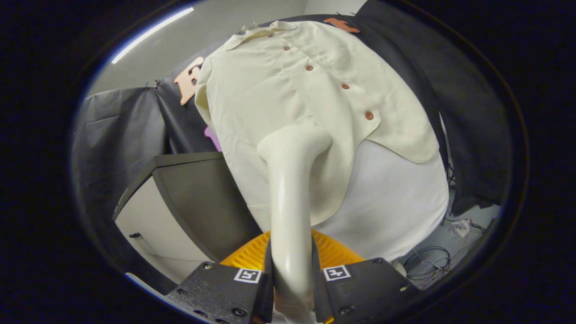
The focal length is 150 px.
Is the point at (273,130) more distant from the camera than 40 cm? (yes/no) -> No
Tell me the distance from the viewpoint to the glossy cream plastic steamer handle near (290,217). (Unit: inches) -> The glossy cream plastic steamer handle near (290,217) sits about 4.4 in away.
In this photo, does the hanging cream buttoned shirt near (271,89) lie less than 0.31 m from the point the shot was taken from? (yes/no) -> Yes
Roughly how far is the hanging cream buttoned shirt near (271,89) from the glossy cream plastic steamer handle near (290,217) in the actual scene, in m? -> About 0.242 m, straight-line.
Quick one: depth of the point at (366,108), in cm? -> Maybe 21.4 cm.
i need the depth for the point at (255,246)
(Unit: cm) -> 10.4 cm from the camera.
